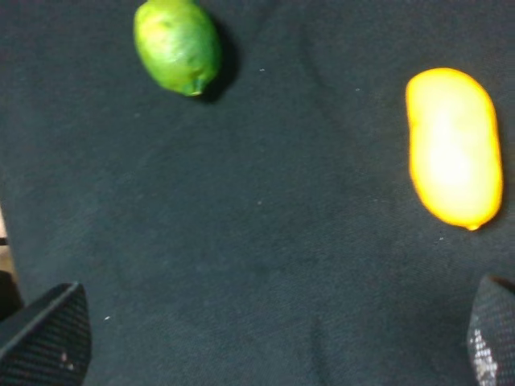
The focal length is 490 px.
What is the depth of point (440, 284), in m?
0.381
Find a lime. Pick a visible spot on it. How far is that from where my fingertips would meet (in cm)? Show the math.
Where the fingertips would meet: pixel (275, 314), depth: about 12.4 cm
Lime: pixel (177, 46), depth: about 36.7 cm
Forward = object depth - fingertip depth = 36.7 - 12.4 = 24.3 cm
Right of the fingertips: about -6.7 cm
Down from the fingertips: about -14.2 cm
Distance = sqrt(forward^2 + right^2 + down^2) = sqrt(24.3^2 + (-6.7)^2 + (-14.2)^2) = 28.9 cm
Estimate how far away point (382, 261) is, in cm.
38.9
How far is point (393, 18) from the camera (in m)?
0.403
